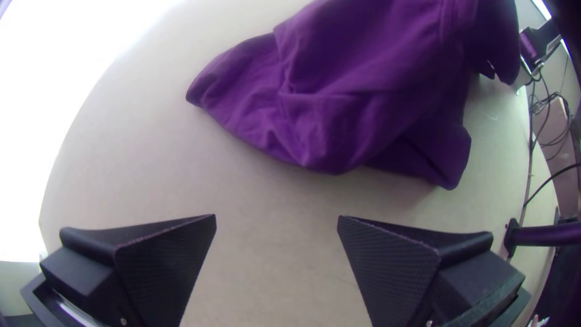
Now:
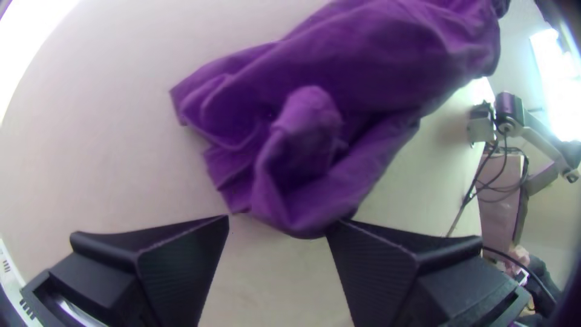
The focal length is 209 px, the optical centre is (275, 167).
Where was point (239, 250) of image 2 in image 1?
hidden
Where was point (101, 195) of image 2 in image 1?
[182, 192]
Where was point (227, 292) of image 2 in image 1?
[338, 282]
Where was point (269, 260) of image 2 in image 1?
hidden
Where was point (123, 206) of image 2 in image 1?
[209, 199]
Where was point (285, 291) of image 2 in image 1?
hidden
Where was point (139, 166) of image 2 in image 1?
[228, 153]
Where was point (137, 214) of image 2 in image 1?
[226, 203]
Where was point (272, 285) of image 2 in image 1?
hidden
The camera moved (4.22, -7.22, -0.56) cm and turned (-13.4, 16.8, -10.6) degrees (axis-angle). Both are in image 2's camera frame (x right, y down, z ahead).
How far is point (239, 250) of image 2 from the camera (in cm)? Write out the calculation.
Same point in image 1: hidden, so can't triangulate
Depth ≈ 20.4 cm
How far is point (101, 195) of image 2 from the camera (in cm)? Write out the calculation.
Same point in image 1: (182, 192)
Lens distortion: too large to triangulate
Depth ≈ 17.1 cm
